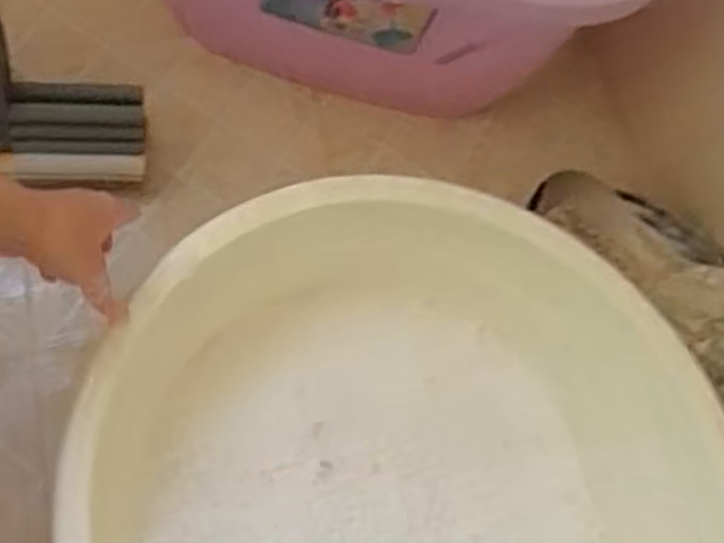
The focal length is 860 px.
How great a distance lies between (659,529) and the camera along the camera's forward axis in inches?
26.04

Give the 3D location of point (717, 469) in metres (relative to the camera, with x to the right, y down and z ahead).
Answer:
(0.223, 0.124, 0.637)

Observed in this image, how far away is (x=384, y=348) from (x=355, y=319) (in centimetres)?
3.2

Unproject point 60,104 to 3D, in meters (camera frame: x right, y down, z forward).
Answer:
(-0.252, -0.139, 0.680)

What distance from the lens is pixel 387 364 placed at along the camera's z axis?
0.701 meters

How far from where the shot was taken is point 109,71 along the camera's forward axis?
782 mm

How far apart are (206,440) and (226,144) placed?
0.942 ft

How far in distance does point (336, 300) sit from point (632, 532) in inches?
10.06

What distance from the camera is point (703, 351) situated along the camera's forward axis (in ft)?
2.346

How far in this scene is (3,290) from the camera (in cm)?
70.4

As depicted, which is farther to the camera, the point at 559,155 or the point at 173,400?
the point at 559,155

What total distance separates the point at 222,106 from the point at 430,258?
27.2cm

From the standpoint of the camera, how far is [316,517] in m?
0.674

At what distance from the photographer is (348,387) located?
69.7 cm

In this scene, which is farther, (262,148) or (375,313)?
(262,148)

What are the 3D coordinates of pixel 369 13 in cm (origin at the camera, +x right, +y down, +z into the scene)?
(0.6, -20.9, 69.0)

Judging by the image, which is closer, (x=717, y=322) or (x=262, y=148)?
(x=717, y=322)

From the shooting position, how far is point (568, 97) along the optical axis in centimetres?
89.4

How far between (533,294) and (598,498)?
153 millimetres

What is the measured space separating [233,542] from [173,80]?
0.417 metres

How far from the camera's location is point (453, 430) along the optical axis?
701mm
